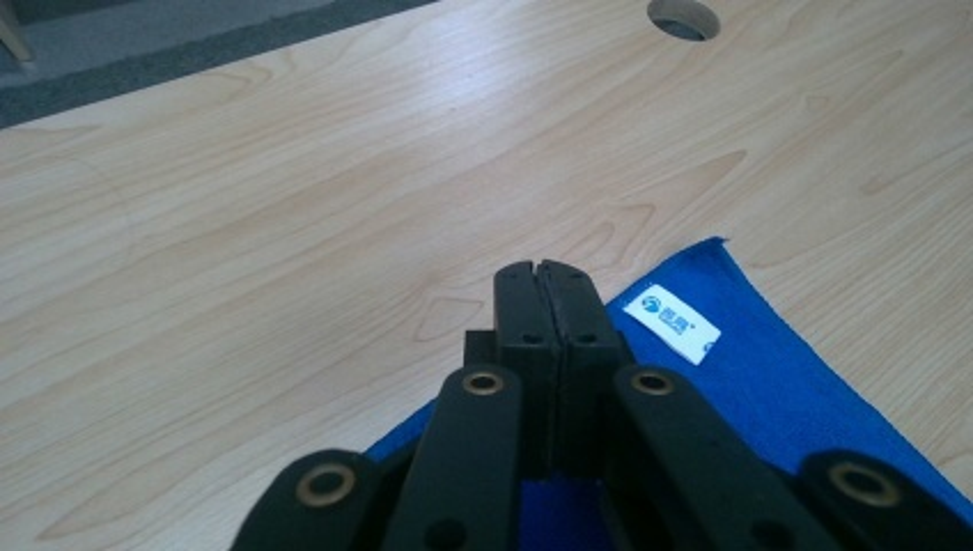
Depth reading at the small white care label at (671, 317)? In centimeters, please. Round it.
About 20 cm.
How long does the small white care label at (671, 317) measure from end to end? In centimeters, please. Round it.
About 3 cm.
